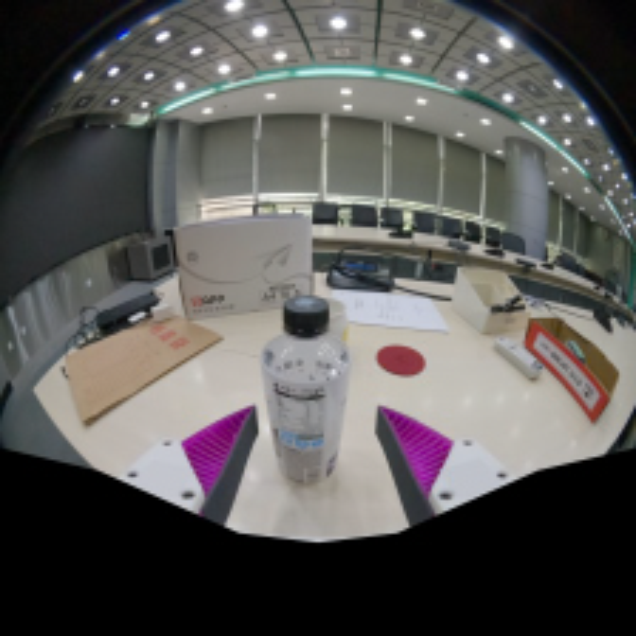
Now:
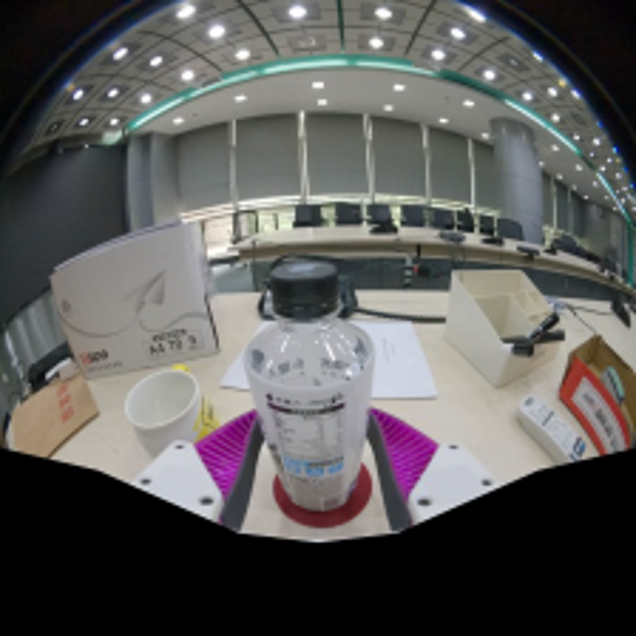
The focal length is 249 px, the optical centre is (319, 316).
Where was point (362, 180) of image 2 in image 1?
[377, 184]
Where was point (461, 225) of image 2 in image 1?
[468, 235]
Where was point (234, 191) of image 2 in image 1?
[255, 184]
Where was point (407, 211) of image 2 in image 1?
[418, 217]
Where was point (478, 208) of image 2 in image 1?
[485, 220]
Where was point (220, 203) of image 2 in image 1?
[240, 193]
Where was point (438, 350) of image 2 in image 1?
[447, 313]
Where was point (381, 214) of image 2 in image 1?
[394, 218]
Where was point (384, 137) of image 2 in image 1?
[402, 145]
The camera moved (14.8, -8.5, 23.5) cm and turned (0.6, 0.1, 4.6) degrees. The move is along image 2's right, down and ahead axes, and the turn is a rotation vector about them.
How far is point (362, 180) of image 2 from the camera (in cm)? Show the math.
Match in image 1: (377, 184)
Lens distortion: too large to triangulate
Depth ~ 450.8 cm
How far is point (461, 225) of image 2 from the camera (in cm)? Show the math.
Match in image 1: (468, 235)
Lens distortion: too large to triangulate
Depth ~ 477.3 cm
